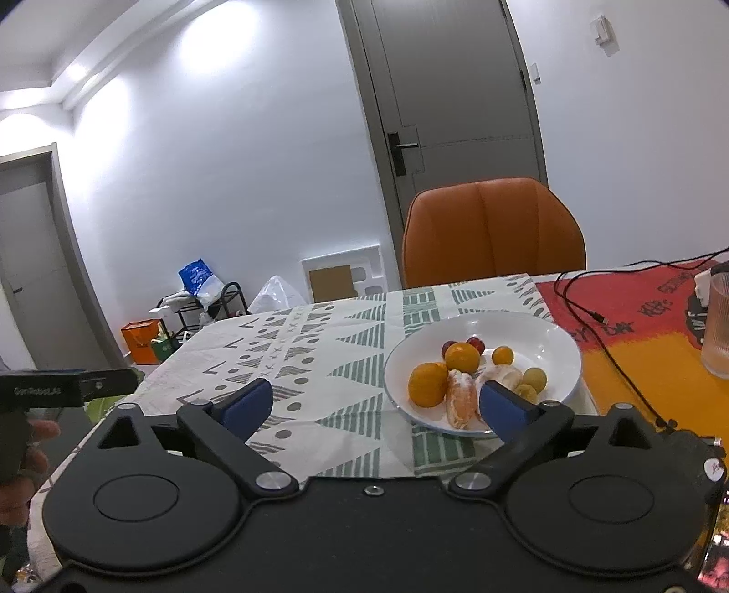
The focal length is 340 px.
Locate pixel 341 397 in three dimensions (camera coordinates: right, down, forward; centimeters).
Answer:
(-3.8, 11.1, 38.0)

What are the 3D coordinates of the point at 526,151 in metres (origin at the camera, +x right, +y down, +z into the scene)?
(0.798, -0.784, 1.535)

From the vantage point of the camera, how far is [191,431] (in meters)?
0.070

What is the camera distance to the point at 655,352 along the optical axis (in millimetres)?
305

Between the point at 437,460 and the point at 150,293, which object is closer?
the point at 437,460

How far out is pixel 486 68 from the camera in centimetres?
139.1

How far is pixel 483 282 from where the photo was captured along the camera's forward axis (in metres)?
0.596

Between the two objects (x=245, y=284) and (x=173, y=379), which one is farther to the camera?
(x=245, y=284)

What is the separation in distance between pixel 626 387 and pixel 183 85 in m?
2.429

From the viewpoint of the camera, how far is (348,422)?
0.339 metres

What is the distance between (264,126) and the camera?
1.652 metres

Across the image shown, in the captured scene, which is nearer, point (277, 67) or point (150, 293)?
point (277, 67)

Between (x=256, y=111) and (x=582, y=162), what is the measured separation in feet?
5.501

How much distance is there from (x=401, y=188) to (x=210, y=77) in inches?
53.99

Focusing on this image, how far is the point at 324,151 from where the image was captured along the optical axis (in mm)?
1682

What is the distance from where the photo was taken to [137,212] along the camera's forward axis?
1938mm

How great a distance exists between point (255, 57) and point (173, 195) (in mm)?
1012

